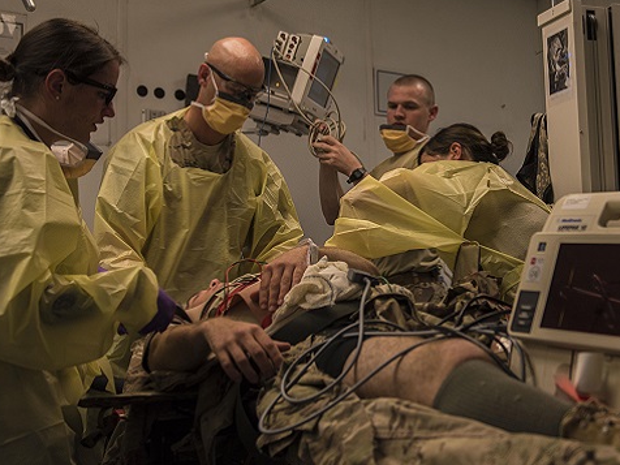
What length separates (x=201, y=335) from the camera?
5.31ft

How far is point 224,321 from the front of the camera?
1.59m

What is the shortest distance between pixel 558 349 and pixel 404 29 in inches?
149

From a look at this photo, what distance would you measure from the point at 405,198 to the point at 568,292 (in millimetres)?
1029

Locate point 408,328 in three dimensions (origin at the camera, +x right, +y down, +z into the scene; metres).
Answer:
(0.19, 0.18, 1.47)

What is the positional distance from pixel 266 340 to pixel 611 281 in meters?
0.66

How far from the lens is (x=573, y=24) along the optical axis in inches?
62.2

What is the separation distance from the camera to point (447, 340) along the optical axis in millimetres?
1299

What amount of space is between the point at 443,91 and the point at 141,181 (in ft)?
9.26

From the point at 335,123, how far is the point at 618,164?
1892mm

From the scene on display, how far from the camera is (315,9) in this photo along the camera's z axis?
4.36 m

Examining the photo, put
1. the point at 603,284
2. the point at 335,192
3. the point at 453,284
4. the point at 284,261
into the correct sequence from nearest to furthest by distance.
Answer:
the point at 603,284 → the point at 284,261 → the point at 453,284 → the point at 335,192

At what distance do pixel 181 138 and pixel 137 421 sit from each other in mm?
1209

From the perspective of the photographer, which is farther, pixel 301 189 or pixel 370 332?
pixel 301 189

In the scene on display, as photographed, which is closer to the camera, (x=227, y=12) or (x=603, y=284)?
(x=603, y=284)

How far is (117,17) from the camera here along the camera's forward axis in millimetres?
3703

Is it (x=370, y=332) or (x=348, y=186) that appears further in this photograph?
(x=348, y=186)

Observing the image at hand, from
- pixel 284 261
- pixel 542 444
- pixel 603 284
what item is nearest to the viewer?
pixel 542 444

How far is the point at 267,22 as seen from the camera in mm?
4145

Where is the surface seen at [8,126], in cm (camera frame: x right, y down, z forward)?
(-65, -23, 167)

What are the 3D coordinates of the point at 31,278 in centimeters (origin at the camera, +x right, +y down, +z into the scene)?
(-52, 9, 145)

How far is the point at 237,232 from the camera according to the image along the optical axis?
8.88ft

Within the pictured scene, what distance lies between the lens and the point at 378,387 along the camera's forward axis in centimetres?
133
